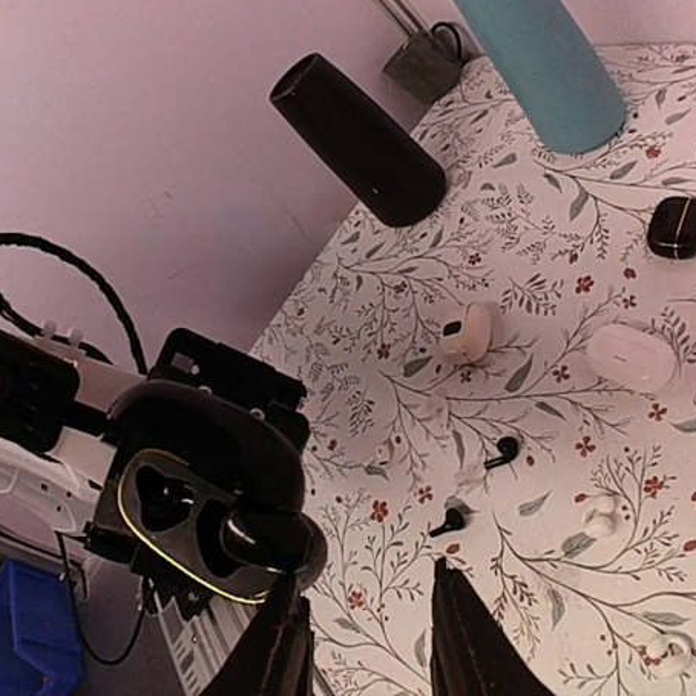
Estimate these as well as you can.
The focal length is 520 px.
Query: Hey, is the small black case at [678, 224] off to the left of your fingertips? Answer yes or no.
Result: No
Query: Measured directly from the gripper's fingertips, is the black earbud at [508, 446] at most 10 cm away? Answer yes or no.
Result: No
Query: From the camera's view, to reach the small black case at [678, 224], which way must the teal vase travel horizontally?
Result: Right
Query: In this photo, which way must the teal vase travel vertically to reach the black earbud: up or down?
Result: Down
Query: For moving the black earbud to the small black case at [678, 224], state the direction in the image: up or down.
Result: Up
